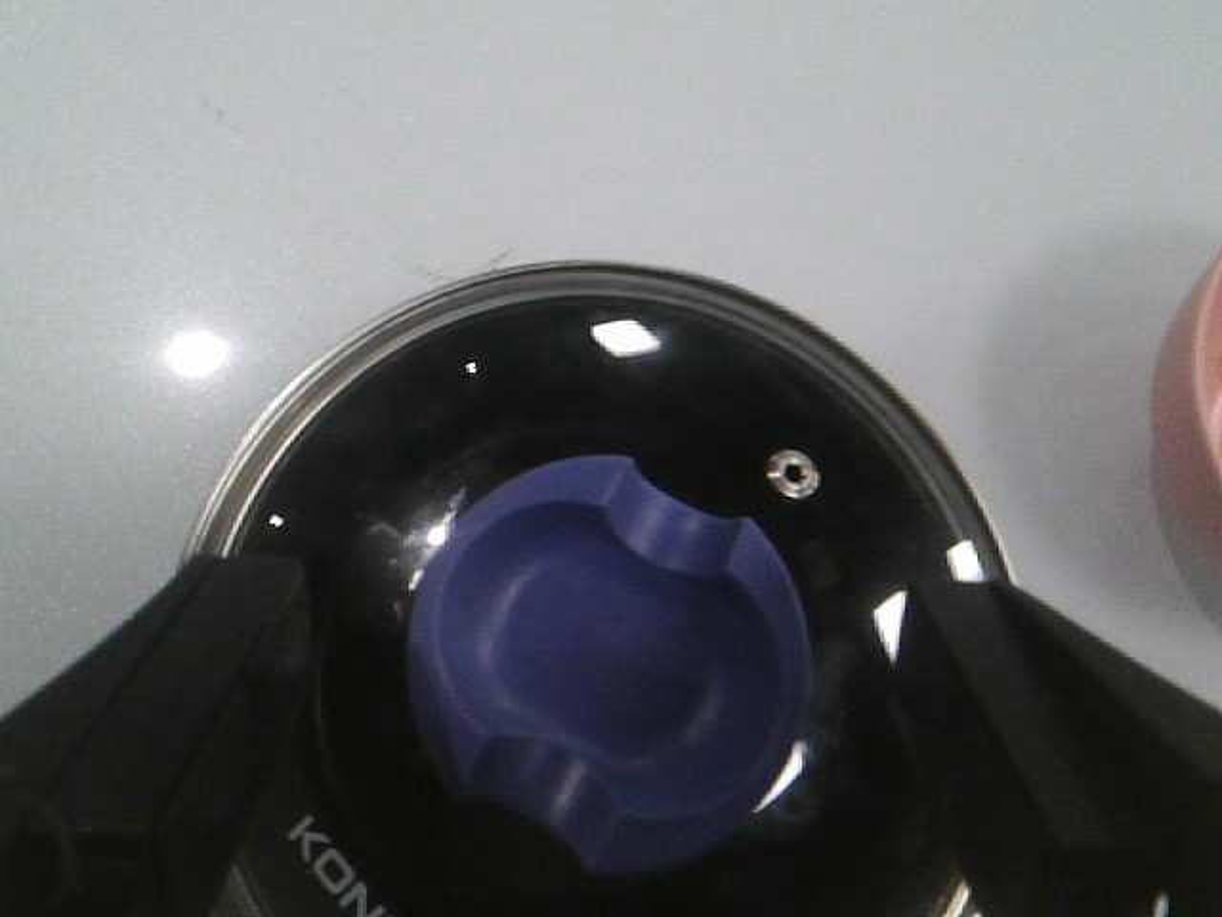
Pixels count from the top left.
* **the knob at (611, 671) real width:** 5.8cm.
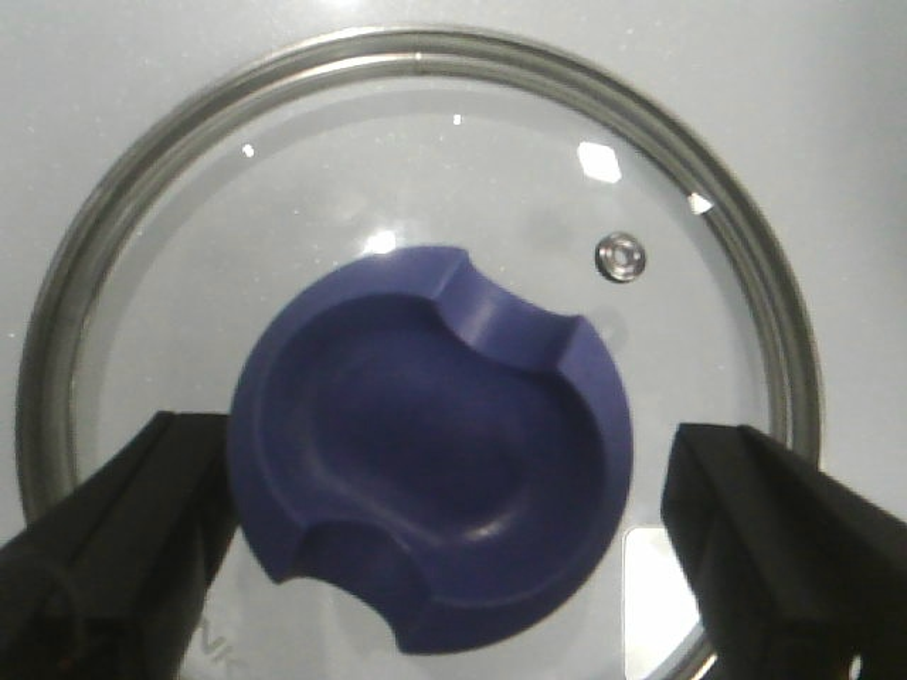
* **the small vent rivet at (621, 255) real width:** 1.1cm.
